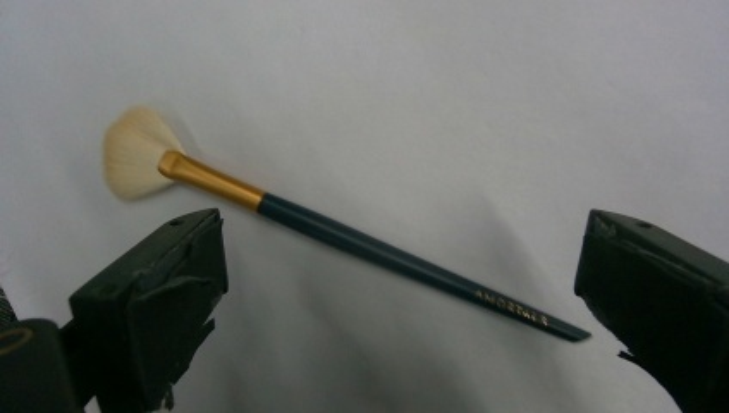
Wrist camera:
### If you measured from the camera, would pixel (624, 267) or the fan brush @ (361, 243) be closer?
pixel (624, 267)

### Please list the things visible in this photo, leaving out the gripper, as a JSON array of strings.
["fan brush", "white surface"]

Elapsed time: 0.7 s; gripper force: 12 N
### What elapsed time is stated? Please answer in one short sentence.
The stated elapsed time is 0.7 s.

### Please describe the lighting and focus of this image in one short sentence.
The lighting is rather dim, and the image is slightly soft in focus.

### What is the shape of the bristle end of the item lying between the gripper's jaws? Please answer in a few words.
A flared fan shape

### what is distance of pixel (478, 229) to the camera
~12.2 centimetres

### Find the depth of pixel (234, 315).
~12.0 centimetres

